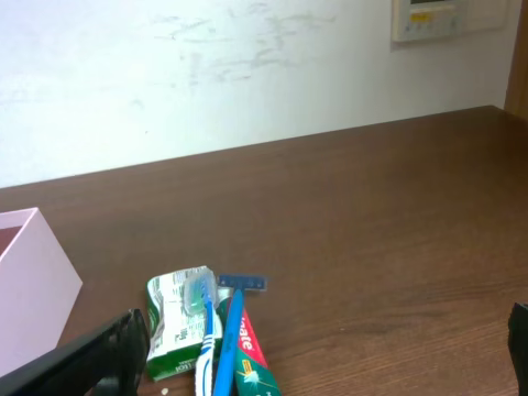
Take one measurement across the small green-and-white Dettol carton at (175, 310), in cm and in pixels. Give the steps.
Real size ≈ 8.5 cm
Endpoints: (175, 374), (176, 272)
Apparent size = √((176 − 175)² + (374 − 272)²) = 102 px
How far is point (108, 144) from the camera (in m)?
0.555
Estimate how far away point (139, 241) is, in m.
0.410
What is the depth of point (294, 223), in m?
0.421
